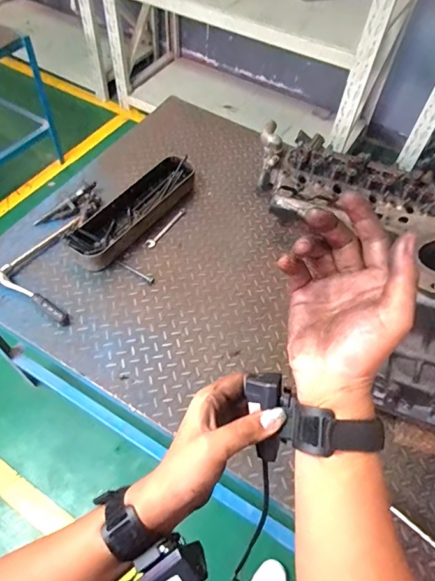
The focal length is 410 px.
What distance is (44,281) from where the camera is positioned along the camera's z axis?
1035 millimetres

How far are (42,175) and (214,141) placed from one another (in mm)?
1094

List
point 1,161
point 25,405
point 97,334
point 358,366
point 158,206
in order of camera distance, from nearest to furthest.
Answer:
point 358,366 < point 97,334 < point 158,206 < point 25,405 < point 1,161

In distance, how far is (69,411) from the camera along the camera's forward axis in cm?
155.3

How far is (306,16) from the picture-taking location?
181.1 centimetres

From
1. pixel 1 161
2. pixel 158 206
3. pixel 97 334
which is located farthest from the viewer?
pixel 1 161

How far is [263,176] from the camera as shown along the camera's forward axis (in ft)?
4.042

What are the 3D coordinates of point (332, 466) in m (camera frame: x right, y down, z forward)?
(0.086, 0.131, 0.309)

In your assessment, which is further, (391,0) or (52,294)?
(391,0)

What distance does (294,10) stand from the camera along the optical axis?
5.911ft

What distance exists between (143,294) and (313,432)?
788 mm

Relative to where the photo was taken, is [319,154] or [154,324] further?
[319,154]

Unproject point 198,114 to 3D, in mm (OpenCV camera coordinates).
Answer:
(-66, -610, 1421)

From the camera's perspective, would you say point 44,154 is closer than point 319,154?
No

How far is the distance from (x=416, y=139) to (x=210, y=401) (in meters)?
1.711

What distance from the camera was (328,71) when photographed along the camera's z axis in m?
2.146

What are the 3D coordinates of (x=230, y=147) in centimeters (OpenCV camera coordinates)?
(4.2, -47.5, 135.9)

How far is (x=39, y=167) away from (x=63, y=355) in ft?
4.542

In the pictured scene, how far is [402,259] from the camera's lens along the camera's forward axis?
11.62 inches

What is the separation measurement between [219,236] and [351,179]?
16.43 inches

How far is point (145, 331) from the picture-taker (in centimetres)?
99.3

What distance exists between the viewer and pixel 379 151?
2.336m

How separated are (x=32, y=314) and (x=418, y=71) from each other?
81.44 inches
